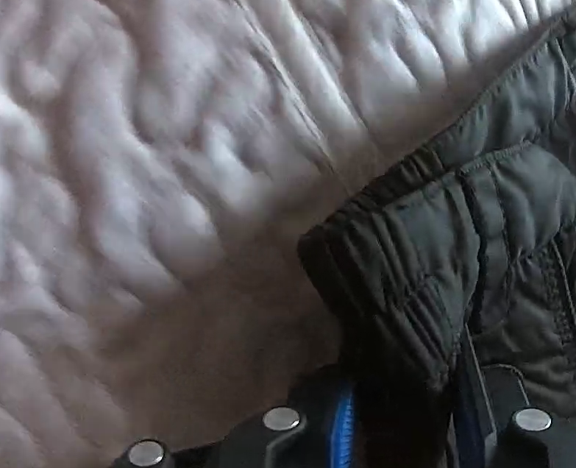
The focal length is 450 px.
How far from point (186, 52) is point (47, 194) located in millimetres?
51

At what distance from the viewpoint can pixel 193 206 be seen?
115 millimetres

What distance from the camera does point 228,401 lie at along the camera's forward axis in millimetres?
119

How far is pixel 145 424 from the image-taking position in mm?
109

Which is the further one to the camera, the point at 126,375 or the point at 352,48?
the point at 352,48

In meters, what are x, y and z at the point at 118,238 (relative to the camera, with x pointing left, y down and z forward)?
(0.043, 0.001, 0.108)

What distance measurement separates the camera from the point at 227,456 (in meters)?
0.07

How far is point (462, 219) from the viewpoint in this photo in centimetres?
12.9

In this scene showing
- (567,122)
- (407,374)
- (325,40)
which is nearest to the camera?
(407,374)

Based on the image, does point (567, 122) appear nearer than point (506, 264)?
No

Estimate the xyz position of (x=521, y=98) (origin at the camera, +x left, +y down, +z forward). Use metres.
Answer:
(-0.087, -0.053, 0.150)

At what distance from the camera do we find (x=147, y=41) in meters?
0.11

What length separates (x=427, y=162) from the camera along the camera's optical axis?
132 mm

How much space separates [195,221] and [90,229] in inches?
1.10

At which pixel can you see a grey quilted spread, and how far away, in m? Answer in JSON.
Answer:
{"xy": [110, 9], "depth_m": 0.105}

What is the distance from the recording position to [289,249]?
0.13m

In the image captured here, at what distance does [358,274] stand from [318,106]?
5.2cm

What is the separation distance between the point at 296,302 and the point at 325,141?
0.05 m
